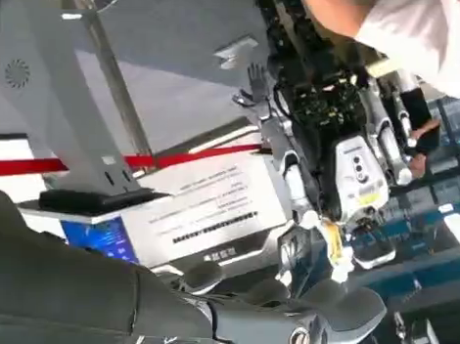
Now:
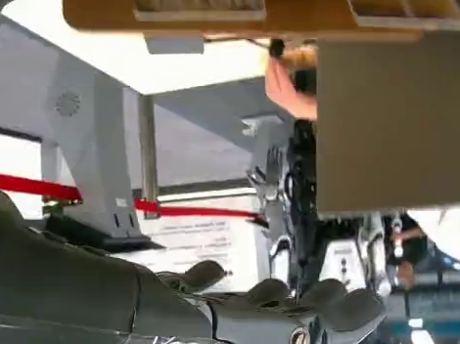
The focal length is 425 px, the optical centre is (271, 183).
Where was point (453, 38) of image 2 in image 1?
out of view
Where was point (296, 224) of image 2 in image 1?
[298, 136]
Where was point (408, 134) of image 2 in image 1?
out of view
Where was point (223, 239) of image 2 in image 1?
[239, 184]
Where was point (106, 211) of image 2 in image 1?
[95, 172]
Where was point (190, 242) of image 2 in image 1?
[208, 196]
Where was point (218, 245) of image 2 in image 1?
[236, 191]
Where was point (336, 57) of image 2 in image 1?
out of view
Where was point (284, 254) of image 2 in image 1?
[294, 169]
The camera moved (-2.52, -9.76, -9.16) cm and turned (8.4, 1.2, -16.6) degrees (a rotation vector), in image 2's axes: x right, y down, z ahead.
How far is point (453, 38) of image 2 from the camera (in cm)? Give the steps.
Same point in image 1: out of view, so can't triangulate
Estimated depth ≈ 37.4 cm
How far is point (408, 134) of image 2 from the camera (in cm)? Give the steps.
Same point in image 1: out of view, so can't triangulate
Estimated depth ≈ 34.3 cm
